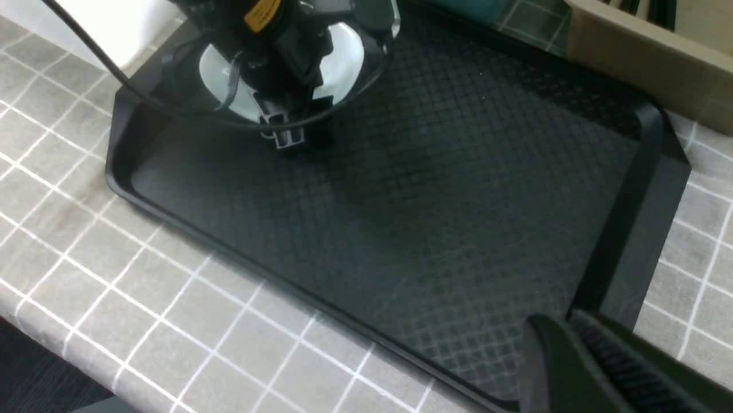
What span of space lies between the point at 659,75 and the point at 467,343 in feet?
0.864

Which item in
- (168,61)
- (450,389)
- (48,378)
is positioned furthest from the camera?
(48,378)

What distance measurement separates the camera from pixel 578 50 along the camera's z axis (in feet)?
1.462

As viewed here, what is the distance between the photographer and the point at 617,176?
0.433m

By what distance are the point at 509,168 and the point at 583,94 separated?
104 mm

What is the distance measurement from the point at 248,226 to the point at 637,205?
0.301m

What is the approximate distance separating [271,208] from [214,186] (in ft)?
0.171

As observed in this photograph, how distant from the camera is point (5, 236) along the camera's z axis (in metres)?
0.409

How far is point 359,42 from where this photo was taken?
453 mm

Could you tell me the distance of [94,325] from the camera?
382 mm

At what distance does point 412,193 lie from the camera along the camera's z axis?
42.6cm

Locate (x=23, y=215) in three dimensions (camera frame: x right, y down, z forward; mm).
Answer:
(-282, 0, 416)

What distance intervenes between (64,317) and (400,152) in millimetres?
286

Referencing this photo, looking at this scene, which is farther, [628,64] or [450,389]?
[628,64]

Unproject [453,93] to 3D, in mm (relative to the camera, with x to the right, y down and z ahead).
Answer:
(69, -109, 466)

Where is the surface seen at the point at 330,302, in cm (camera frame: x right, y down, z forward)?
(-3.5, 6.5, 38.9)

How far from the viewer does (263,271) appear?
15.44 inches

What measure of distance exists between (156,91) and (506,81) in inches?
11.94

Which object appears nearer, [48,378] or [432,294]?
[432,294]

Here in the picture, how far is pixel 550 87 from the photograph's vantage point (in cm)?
47.0

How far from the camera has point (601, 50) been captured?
0.428 meters

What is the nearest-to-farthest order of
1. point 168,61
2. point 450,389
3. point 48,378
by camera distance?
point 450,389
point 168,61
point 48,378

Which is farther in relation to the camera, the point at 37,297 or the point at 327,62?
the point at 327,62
